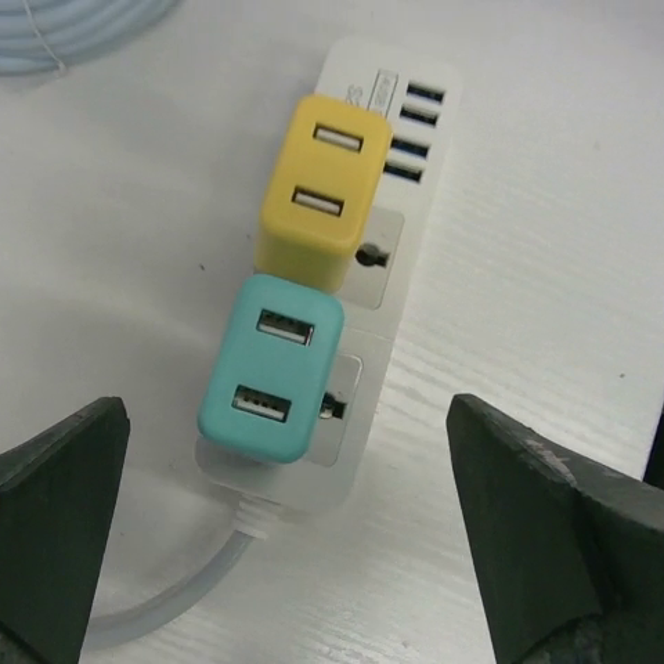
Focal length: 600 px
**Question:** Is the socket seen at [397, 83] a place that the teal plug seen at [267, 381] reaches by moving closer to the camera or farther from the camera?
**Answer:** farther

**Question:** in this photo, which way does the socket have to slide to end up at the teal plug seen at [267, 381]: right or left?
**Answer:** left

**Question:** In a straight line, is the yellow plug seen at [328, 166] more than 1 inch from where the gripper's fingertips are? (Y/N)
**Answer:** Y

**Question:** On the screen, which way vertically is the socket from the teal plug seen at [267, 381]? Up or down?
**Answer:** up

